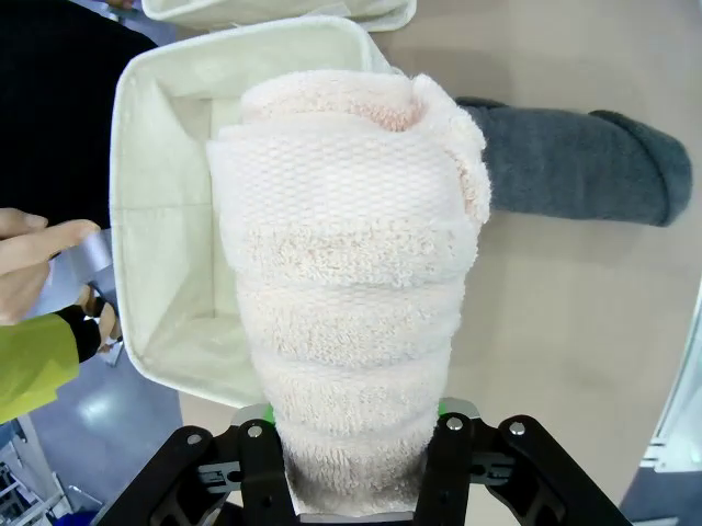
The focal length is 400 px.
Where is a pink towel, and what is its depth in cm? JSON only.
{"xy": [351, 275], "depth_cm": 7.8}
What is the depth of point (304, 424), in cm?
9.6
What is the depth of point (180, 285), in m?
0.361
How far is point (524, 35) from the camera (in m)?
0.291
